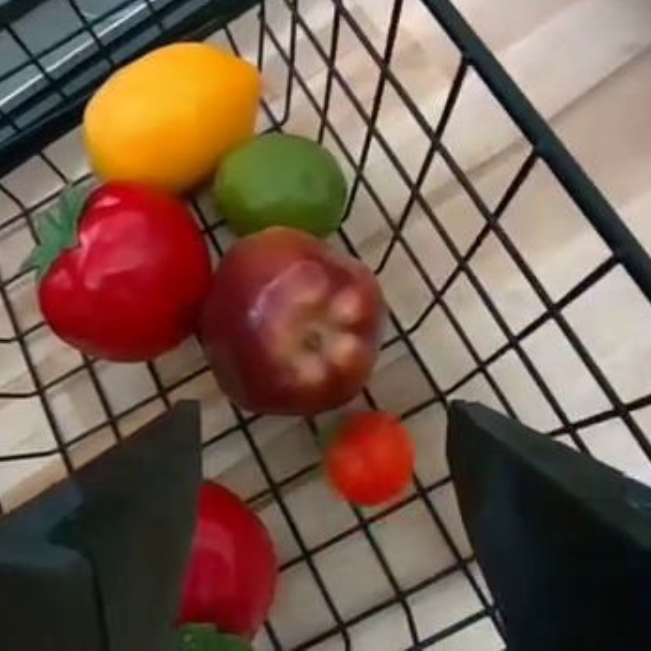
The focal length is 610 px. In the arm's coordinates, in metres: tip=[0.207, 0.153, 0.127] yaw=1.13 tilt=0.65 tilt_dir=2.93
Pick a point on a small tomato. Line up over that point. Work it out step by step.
Small tomato: at (370, 458)
Where the gripper would land: (357, 460)
Gap right in the image ~ 0.005 m
Gap up in the image ~ 0.001 m
Image right, in the arm's axes = (cos(yaw), sin(yaw)) = (cos(1.13), sin(1.13)) = (0.427, 0.904)
Image up, in the arm's axes = (-sin(yaw), cos(yaw)) = (-0.904, 0.427)
Move = gap right * image right + gap up * image up = 0.005 * (0.427, 0.904) + 0.001 * (-0.904, 0.427) = (0.001, 0.005) m
Target = tip + move = (0.207, 0.153) + (0.001, 0.005) = (0.208, 0.158) m
Distance to move = sqrt(0.001**2 + 0.005**2) = 0.005 m
Lined up to begin with (within 0.02 m)? 0.005 < 0.02, so yes
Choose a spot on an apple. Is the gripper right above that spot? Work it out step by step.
Apple: at (291, 321)
Where the gripper would land: (357, 460)
Gap right in the image ~ -0.016 m
Gap up in the image ~ 0.039 m
Image right, in the arm's axes = (cos(yaw), sin(yaw)) = (cos(1.13), sin(1.13)) = (0.427, 0.904)
Image up, in the arm's axes = (-sin(yaw), cos(yaw)) = (-0.904, 0.427)
Move = gap right * image right + gap up * image up = -0.016 * (0.427, 0.904) + 0.039 * (-0.904, 0.427) = (-0.042, 0.002) m
Target = tip + move = (0.207, 0.153) + (-0.042, 0.002) = (0.165, 0.155) m
Distance to move = sqrt((-0.042)**2 + 0.002**2) = 0.042 m
Lined up (within 0.02 m)? 0.042 >= 0.02, so no
